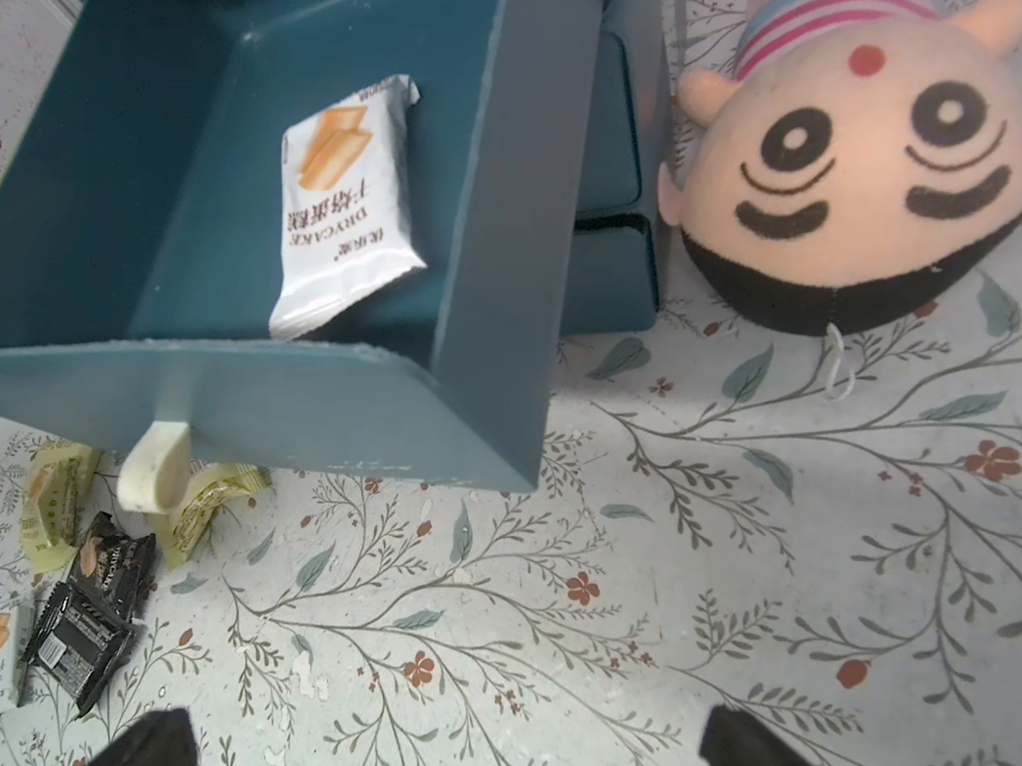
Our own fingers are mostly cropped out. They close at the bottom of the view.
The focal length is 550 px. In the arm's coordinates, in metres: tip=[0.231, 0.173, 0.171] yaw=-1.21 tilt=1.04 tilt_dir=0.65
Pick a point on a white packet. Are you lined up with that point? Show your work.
White packet: at (341, 160)
Spot straight below the gripper: (622, 761)
Offset right in the picture ≈ -0.035 m
Offset up in the picture ≈ 0.154 m
Picture right, in the arm's axes = (cos(yaw), sin(yaw)) = (cos(-1.21), sin(-1.21)) = (0.353, -0.936)
Picture up, in the arm's axes = (-sin(yaw), cos(yaw)) = (0.936, 0.353)
Move = offset right · picture right + offset up · picture up = -0.035 · (0.353, -0.936) + 0.154 · (0.936, 0.353) = (0.132, 0.087) m
New position = tip + move = (0.231, 0.173) + (0.132, 0.087) = (0.363, 0.260) m
Distance to move = √(0.132² + 0.087²) = 0.158 m
Lined up (within 0.02 m)? 0.158 ≥ 0.02, so no
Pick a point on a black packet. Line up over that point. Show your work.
Black packet: at (111, 567)
Spot straight below the gripper: (622, 761)
Offset right in the picture ≈ -0.317 m
Offset up in the picture ≈ 0.104 m
Picture right, in the arm's axes = (cos(yaw), sin(yaw)) = (cos(-1.21), sin(-1.21)) = (0.353, -0.936)
Picture up, in the arm's axes = (-sin(yaw), cos(yaw)) = (0.936, 0.353)
Move = offset right · picture right + offset up · picture up = -0.317 · (0.353, -0.936) + 0.104 · (0.936, 0.353) = (-0.015, 0.333) m
New position = tip + move = (0.231, 0.173) + (-0.015, 0.333) = (0.216, 0.506) m
Distance to move = √((-0.015)² + 0.333²) = 0.333 m
Lined up already (within 0.02 m)? 0.333 ≥ 0.02, so no
